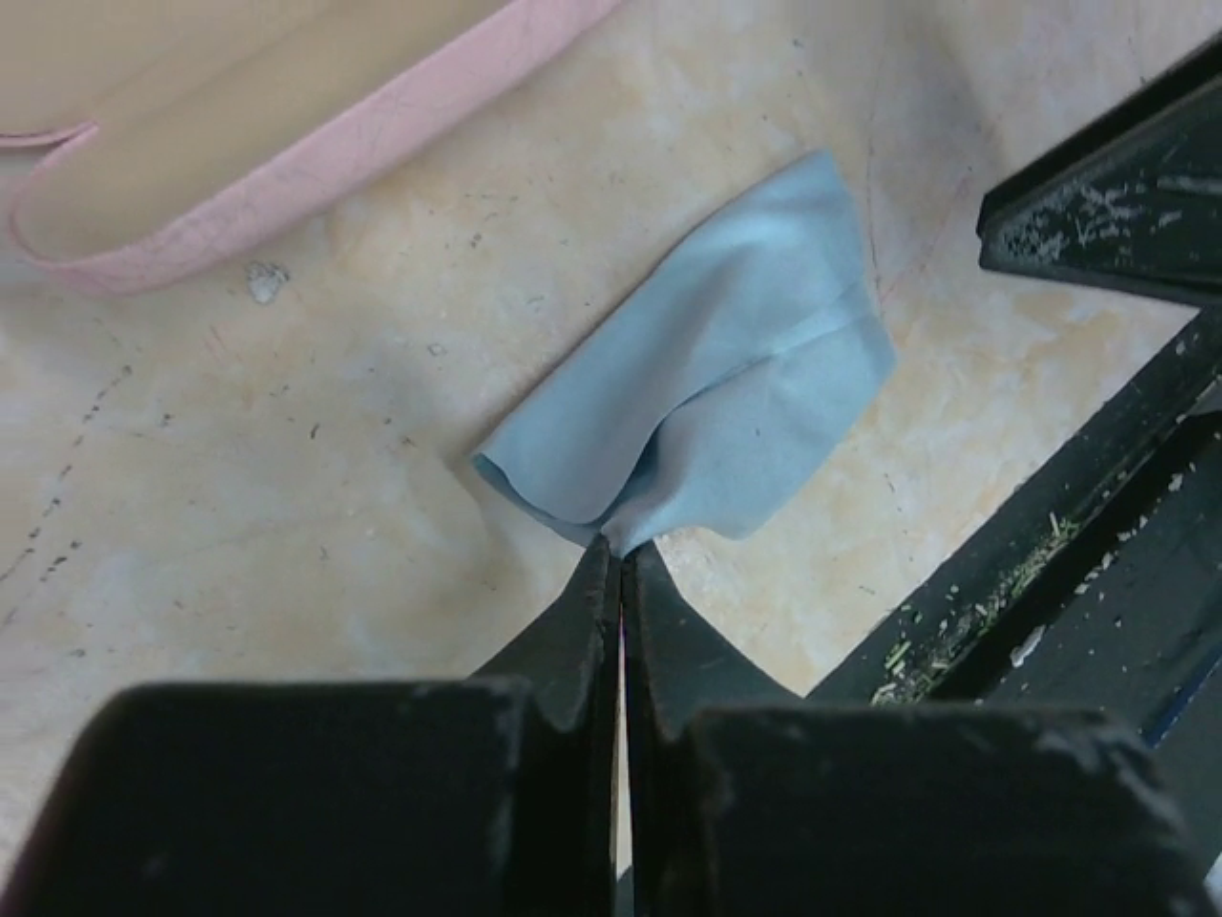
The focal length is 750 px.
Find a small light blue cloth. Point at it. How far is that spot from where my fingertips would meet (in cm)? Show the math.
Where the fingertips would meet: pixel (625, 556), depth: about 14.9 cm
Small light blue cloth: pixel (701, 405), depth: about 17.6 cm
Forward = object depth - fingertip depth = 17.6 - 14.9 = 2.7 cm
Right of the fingertips: about 1.8 cm
Down from the fingertips: about -3.2 cm
Straight-line distance = sqrt(forward^2 + right^2 + down^2) = sqrt(2.7^2 + 1.8^2 + (-3.2)^2) = 4.6 cm
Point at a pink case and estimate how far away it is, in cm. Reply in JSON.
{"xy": [430, 96], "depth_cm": 12.6}
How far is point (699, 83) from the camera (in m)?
0.20
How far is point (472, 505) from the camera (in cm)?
17.6
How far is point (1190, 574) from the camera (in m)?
0.27
